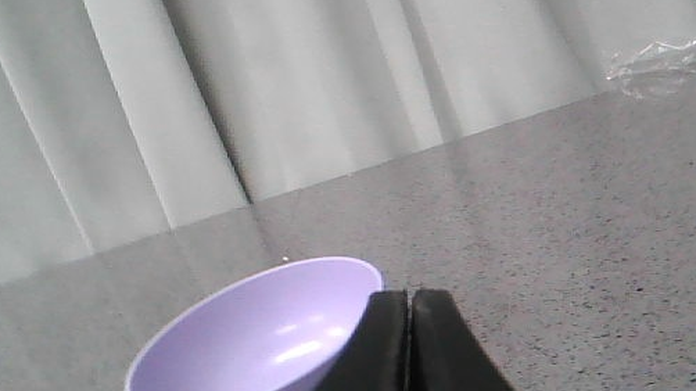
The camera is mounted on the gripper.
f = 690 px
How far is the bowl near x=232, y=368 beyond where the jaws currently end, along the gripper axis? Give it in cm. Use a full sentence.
In the pointing direction, the distance still to close between the jaws and the bowl near x=232, y=368 is 22 cm.

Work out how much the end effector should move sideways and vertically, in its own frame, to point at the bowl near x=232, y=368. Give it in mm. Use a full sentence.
To line the gripper up with the bowl near x=232, y=368 in its own frame, it should move 96 mm to the left and 168 mm down.

